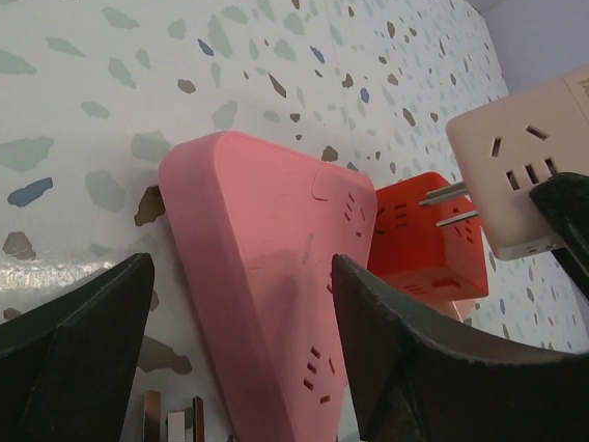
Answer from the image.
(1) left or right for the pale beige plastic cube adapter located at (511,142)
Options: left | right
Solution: right
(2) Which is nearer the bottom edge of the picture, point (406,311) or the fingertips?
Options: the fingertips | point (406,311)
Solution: point (406,311)
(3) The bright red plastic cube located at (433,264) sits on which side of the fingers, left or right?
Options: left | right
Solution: right
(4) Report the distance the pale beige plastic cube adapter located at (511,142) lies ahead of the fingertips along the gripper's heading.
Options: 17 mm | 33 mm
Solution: 33 mm
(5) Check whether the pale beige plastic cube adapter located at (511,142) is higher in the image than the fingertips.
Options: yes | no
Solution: yes
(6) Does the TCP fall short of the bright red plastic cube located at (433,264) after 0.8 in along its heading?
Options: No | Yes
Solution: Yes
